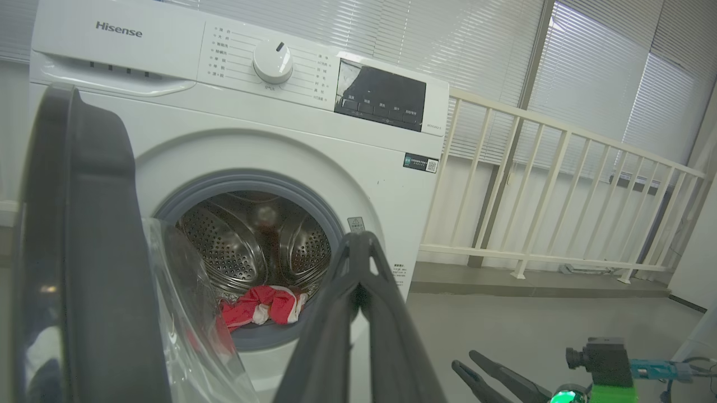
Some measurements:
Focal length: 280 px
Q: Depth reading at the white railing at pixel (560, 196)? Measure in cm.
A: 163.3 centimeters
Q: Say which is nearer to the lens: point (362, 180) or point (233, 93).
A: Point (233, 93)
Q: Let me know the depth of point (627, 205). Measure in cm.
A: 176.9 centimeters
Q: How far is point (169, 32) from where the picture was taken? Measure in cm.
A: 35.1 centimeters
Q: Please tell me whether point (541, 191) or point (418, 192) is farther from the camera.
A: Point (541, 191)
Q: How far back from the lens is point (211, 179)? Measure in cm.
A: 40.9 centimeters
